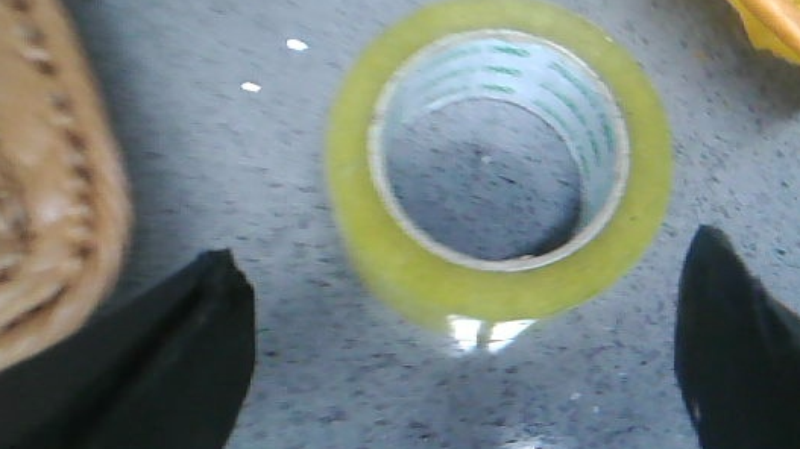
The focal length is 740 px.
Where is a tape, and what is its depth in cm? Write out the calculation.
Position in the image: (519, 50)
Edges: (326, 173), (670, 142)
Span in pixels = sqrt((670 - 326)^2 + (173 - 142)^2) = 345 px
Physical span: about 10.6 cm
Distance from the camera = focal length * physical span / span in pixels = 740 * 10.6 / 345 = 22.7 cm
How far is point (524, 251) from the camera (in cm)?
26.6
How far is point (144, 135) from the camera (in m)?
0.26
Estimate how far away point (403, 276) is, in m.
0.21
